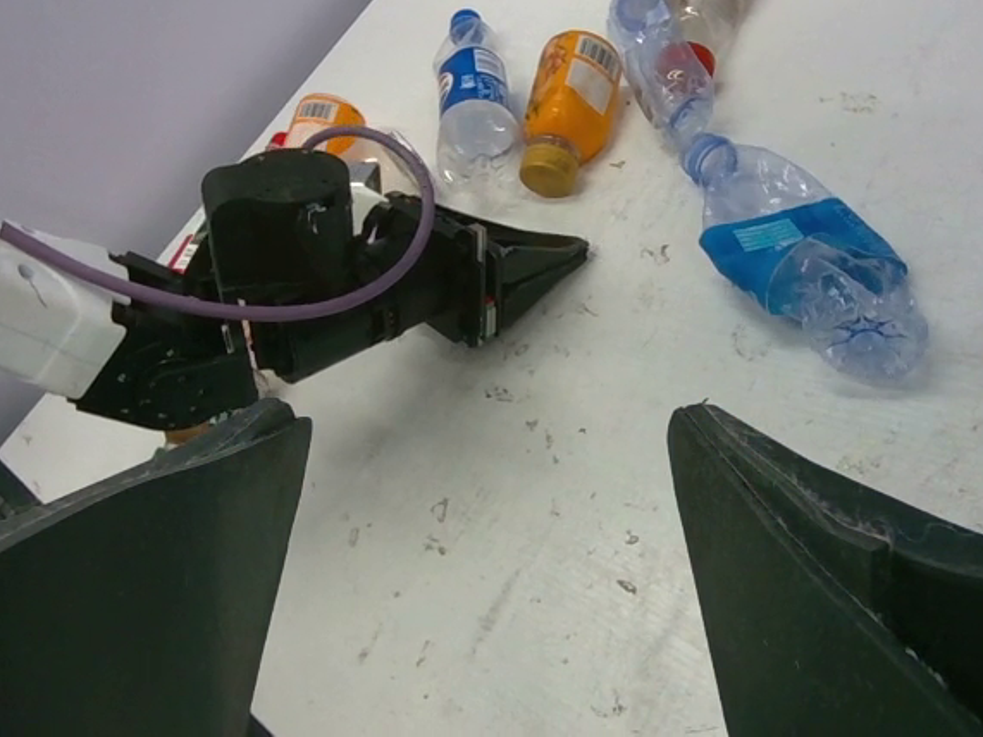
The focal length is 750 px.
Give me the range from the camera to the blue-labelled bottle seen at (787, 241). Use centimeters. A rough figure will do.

39 cm

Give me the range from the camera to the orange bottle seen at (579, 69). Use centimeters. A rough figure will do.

53 cm

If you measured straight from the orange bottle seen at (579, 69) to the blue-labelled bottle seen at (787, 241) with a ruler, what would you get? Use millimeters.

216 mm

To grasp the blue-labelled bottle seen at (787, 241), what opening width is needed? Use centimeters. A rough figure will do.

7 cm

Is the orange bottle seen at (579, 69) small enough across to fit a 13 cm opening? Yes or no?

yes

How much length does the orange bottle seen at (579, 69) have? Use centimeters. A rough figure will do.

12 cm

